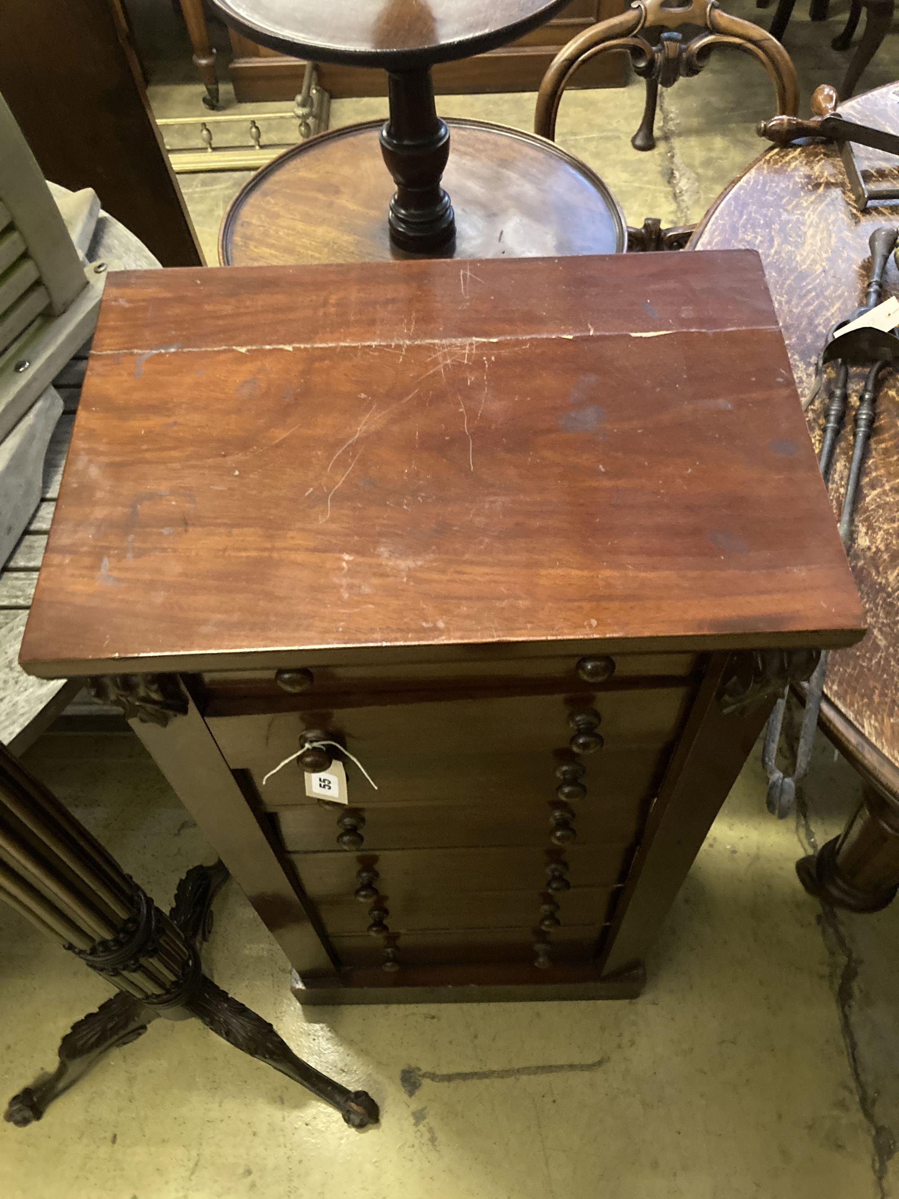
the chest drawer seen at (437, 674) size along longest axis	1.2 feet.
the round mahogany table seen at (477, 178) → the chest drawer seen at (437, 674) length	3.0 feet.
estimated depth of the carved wooden leg seen at (276, 1052)	4.6 feet.
